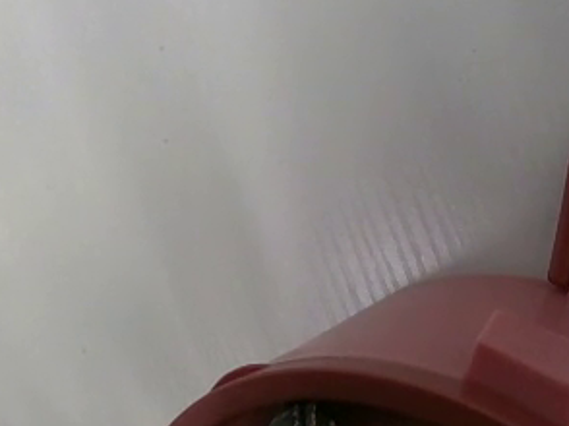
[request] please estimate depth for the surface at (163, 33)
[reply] Approximately 9.4 inches.
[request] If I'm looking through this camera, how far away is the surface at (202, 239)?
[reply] Approximately 9.7 inches.
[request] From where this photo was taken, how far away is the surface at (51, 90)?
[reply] Approximately 10.9 inches.
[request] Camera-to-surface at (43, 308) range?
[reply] Approximately 12.1 inches.
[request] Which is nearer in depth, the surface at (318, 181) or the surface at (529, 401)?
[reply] The surface at (529, 401).
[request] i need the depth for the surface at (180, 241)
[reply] Approximately 9.9 inches.
